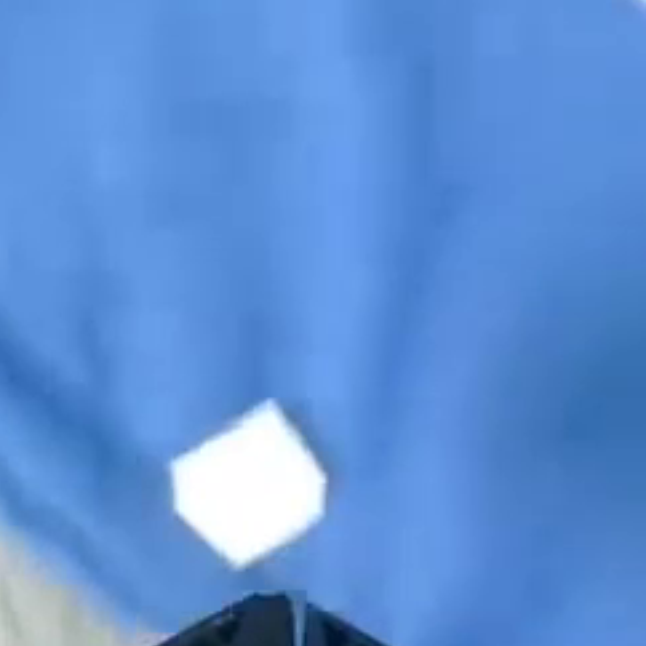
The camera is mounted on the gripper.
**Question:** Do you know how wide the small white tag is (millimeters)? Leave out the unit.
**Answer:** 21

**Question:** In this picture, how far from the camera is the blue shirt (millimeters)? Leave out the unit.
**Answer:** 159

